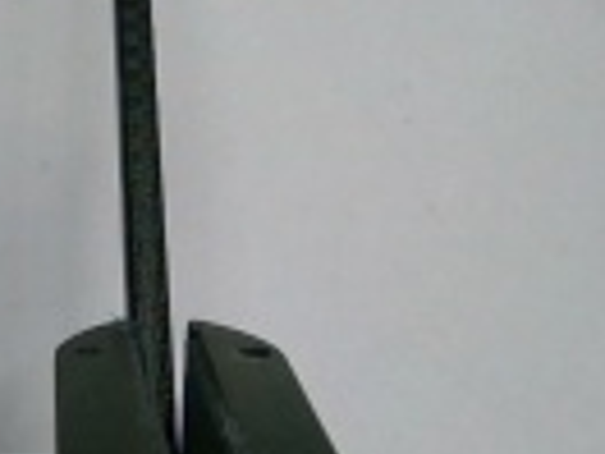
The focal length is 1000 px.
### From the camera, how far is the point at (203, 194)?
approximately 17.5 centimetres

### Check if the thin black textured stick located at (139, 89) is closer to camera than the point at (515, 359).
yes

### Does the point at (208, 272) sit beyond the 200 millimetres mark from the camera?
no

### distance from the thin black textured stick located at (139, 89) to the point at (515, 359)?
approximately 8.4 centimetres

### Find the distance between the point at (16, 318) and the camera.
approximately 14.6 centimetres

